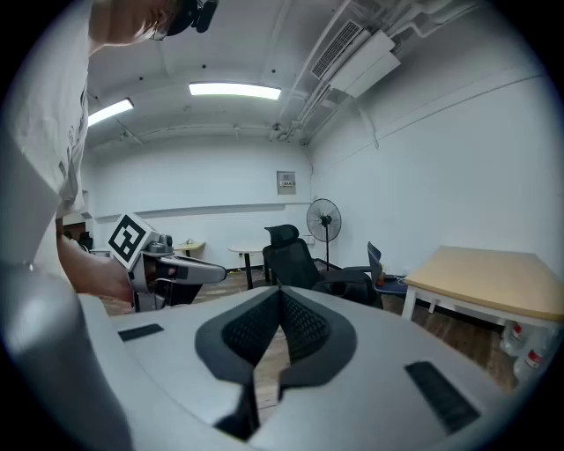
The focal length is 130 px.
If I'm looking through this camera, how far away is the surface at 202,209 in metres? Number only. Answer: 2.45
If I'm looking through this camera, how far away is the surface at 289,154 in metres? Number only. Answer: 2.96
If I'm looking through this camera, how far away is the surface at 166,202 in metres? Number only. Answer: 2.16
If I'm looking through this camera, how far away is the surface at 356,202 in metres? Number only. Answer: 1.99
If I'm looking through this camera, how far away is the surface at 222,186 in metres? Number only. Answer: 2.52
